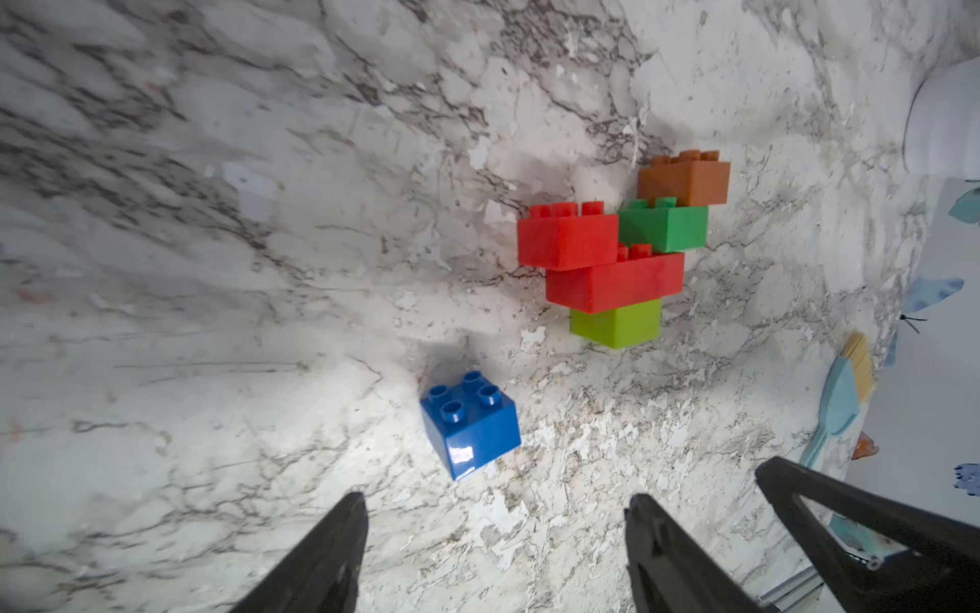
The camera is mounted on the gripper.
| TCP delta to the lime green brick at x=624, y=326 | right 2 inches, then up 0 inches, then forward 3 inches |
| the blue brick at x=467, y=411 fingertip range | 2 inches |
